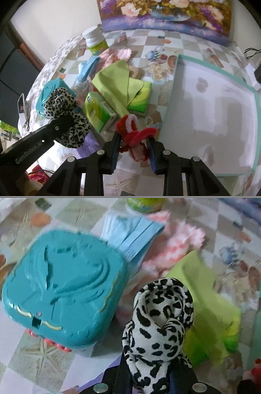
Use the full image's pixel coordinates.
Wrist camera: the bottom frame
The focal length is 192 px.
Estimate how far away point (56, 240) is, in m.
0.126
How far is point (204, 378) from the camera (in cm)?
20.4
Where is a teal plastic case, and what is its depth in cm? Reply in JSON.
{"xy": [66, 288], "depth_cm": 11.3}
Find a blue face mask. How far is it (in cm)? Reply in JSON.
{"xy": [132, 235], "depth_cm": 21.2}
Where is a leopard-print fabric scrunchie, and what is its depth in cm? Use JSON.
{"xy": [159, 335], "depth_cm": 8.8}
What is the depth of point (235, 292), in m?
0.273
